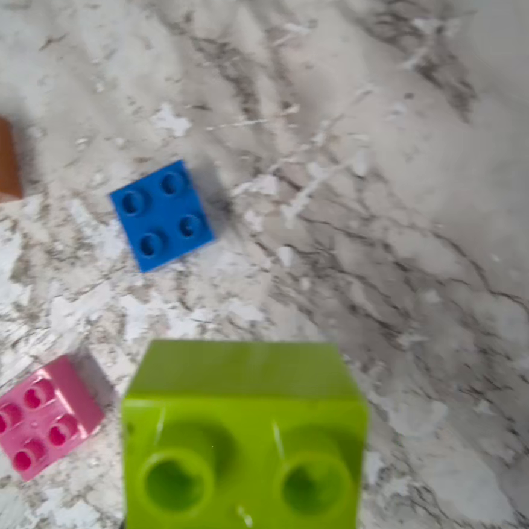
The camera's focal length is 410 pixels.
[request] Verify: width of the blue brick at (159, 207) > 2 inches?
[reply] no
[request] For my depth test, please say which of the pink brick at (47, 413) and the lime green brick at (243, 418) is the farther object. Reply in plain English.
[reply] Of the pair the pink brick at (47, 413) and the lime green brick at (243, 418), the one farther out is the pink brick.
